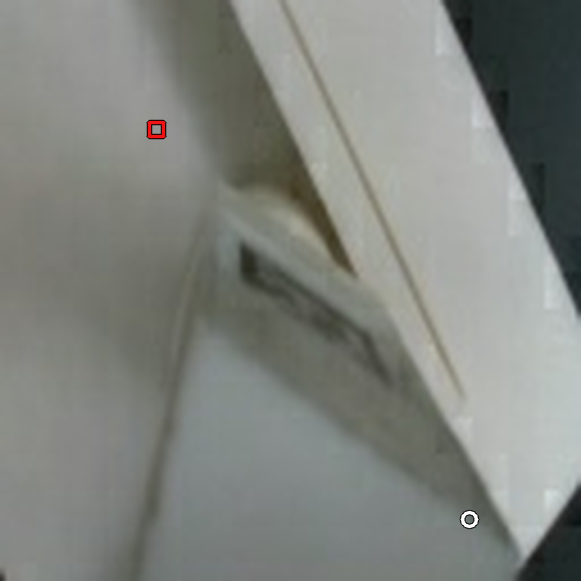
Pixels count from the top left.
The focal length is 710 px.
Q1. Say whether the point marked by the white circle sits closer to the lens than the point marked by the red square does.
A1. yes

